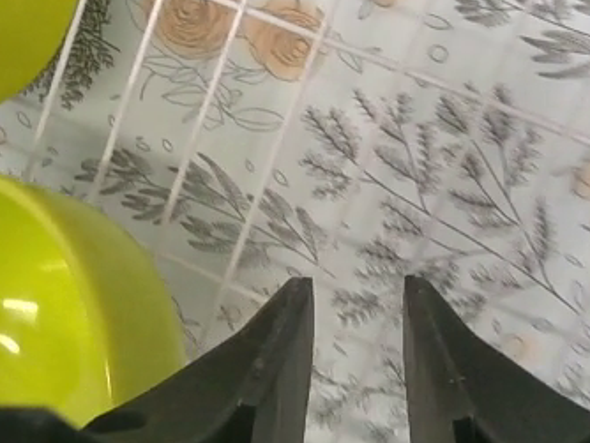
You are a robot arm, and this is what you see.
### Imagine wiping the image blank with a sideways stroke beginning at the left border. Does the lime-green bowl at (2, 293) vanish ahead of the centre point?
yes

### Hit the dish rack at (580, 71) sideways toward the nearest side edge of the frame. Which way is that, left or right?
right

